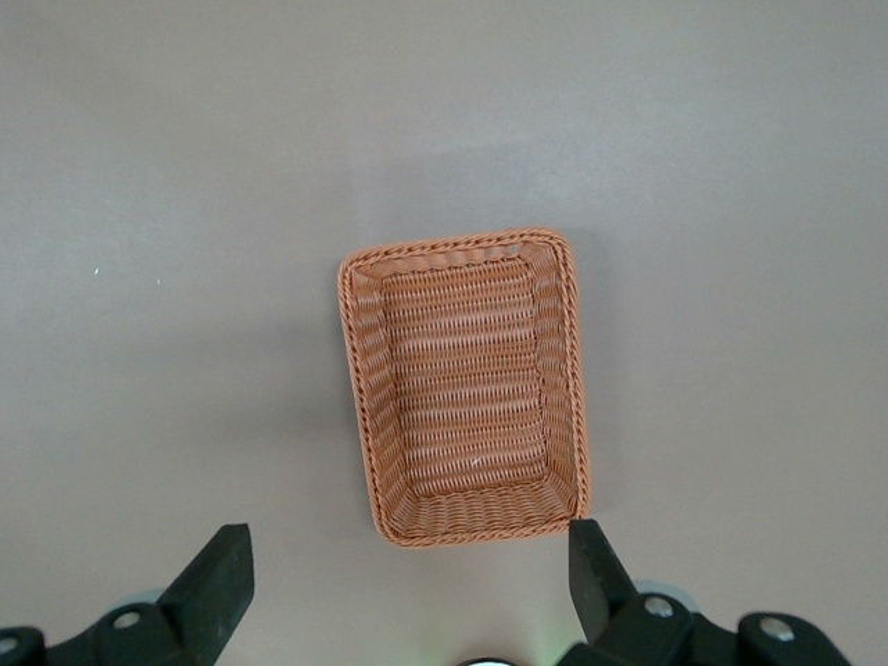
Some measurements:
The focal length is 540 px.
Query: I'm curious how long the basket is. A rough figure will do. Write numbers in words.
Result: thirty-four centimetres
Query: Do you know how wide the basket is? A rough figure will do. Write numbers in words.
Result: twenty-four centimetres
